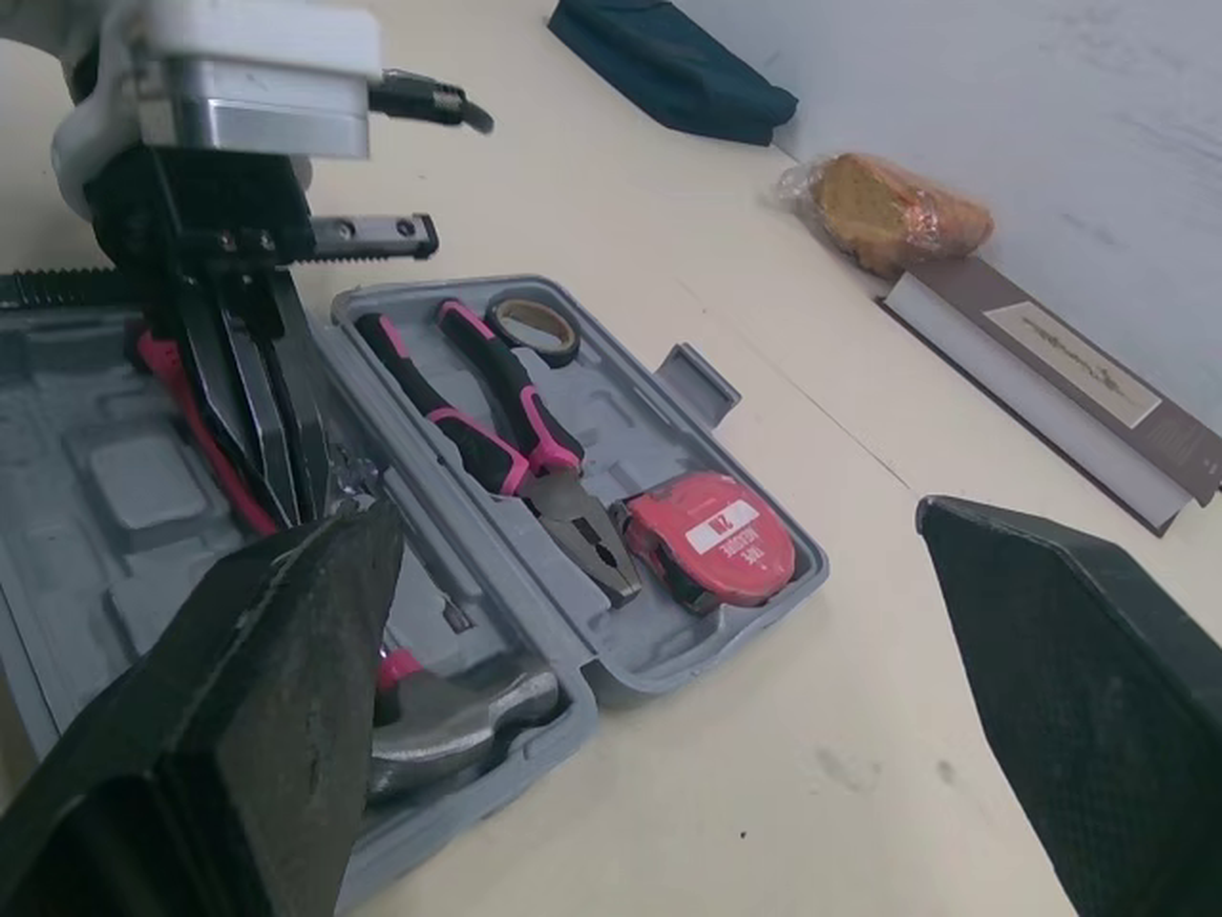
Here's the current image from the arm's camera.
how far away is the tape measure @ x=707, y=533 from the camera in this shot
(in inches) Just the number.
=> 10.8
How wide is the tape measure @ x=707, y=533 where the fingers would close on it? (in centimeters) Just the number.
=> 5.6
